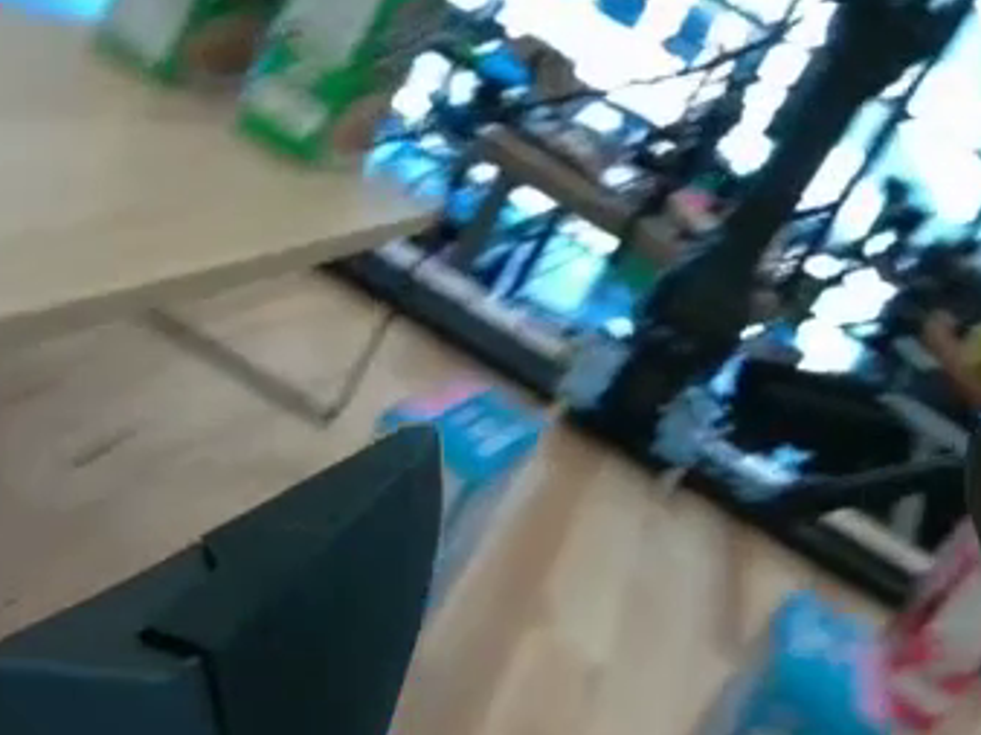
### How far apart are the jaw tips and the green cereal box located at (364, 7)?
It measures 0.379 metres.

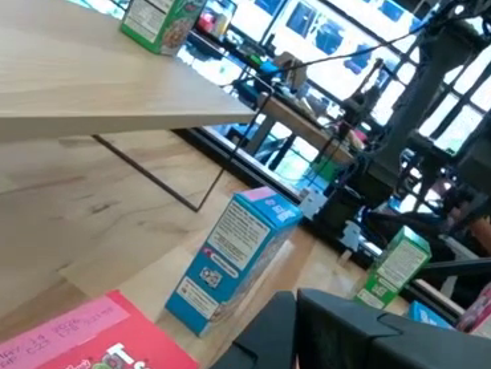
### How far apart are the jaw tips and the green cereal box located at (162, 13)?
It measures 0.405 metres.

